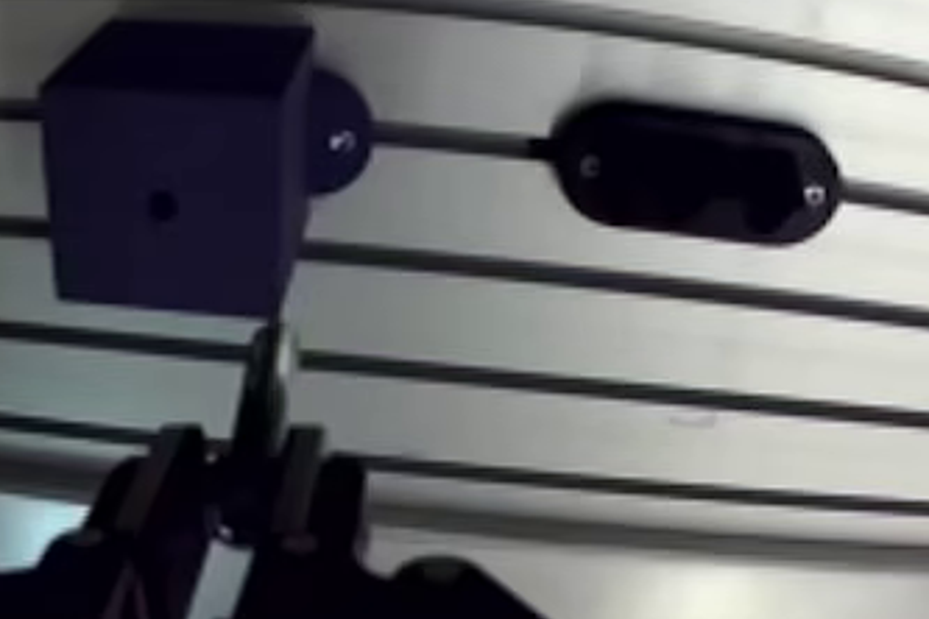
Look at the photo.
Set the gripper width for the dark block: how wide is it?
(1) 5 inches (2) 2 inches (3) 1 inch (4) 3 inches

4

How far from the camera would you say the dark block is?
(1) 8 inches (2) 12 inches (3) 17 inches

2

